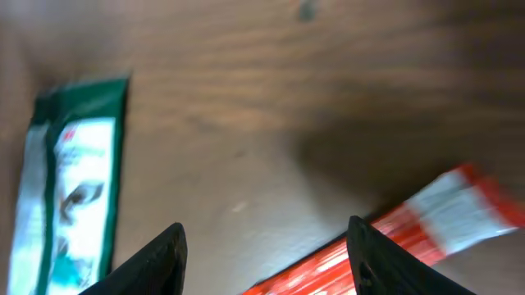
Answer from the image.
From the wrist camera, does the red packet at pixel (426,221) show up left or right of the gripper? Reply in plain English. Right!
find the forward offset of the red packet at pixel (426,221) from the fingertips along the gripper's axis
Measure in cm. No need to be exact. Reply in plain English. It's 3 centimeters.
